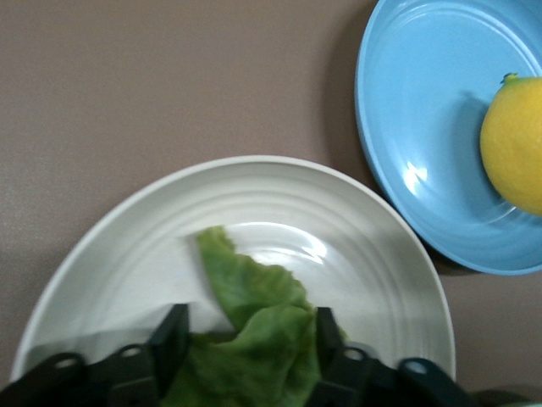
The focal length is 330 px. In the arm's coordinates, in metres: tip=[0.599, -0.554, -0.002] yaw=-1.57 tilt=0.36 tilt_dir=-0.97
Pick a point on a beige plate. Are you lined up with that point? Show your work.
Beige plate: pixel (356, 221)
Where the gripper would land: (253, 331)
Offset right in the image ≈ 0.050 m
Offset up in the image ≈ 0.054 m
Image right, in the arm's axes = (cos(yaw), sin(yaw)) = (cos(-1.57), sin(-1.57)) = (0.001, -1.000)
Image up, in the arm's axes = (-sin(yaw), cos(yaw)) = (1.000, 0.001)
Move = offset right · image right + offset up · image up = 0.050 · (0.001, -1.000) + 0.054 · (1.000, 0.001) = (0.054, -0.050) m
Target = tip + move = (0.599, -0.554) + (0.054, -0.050) = (0.653, -0.604) m
Length of the move = √(0.054² + (-0.050)²) = 0.074 m
Lined up (within 0.02 m)? 0.074 ≥ 0.02, so no
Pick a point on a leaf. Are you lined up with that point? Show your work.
Leaf: pixel (254, 292)
Where the gripper would land: (253, 331)
Offset right in the image ≈ -0.003 m
Offset up in the image ≈ 0.022 m
Image right, in the arm's axes = (cos(yaw), sin(yaw)) = (cos(-1.57), sin(-1.57)) = (0.001, -1.000)
Image up, in the arm's axes = (-sin(yaw), cos(yaw)) = (1.000, 0.001)
Move = offset right · image right + offset up · image up = -0.003 · (0.001, -1.000) + 0.022 · (1.000, 0.001) = (0.022, 0.003) m
Target = tip + move = (0.599, -0.554) + (0.022, 0.003) = (0.621, -0.551) m
Length of the move = √(0.022² + 0.003²) = 0.022 m
Lined up (within 0.02 m)? 0.022 ≥ 0.02, so no
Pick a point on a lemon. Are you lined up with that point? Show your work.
Lemon: pixel (516, 144)
Where the gripper would land: (253, 331)
Offset right in the image ≈ 0.143 m
Offset up in the image ≈ 0.095 m
Image right, in the arm's axes = (cos(yaw), sin(yaw)) = (cos(-1.57), sin(-1.57)) = (0.001, -1.000)
Image up, in the arm's axes = (-sin(yaw), cos(yaw)) = (1.000, 0.001)
Move = offset right · image right + offset up · image up = 0.143 · (0.001, -1.000) + 0.095 · (1.000, 0.001) = (0.095, -0.143) m
Target = tip + move = (0.599, -0.554) + (0.095, -0.143) = (0.694, -0.697) m
Length of the move = √(0.095² + (-0.143)²) = 0.172 m
Lined up (within 0.02 m)? 0.172 ≥ 0.02, so no
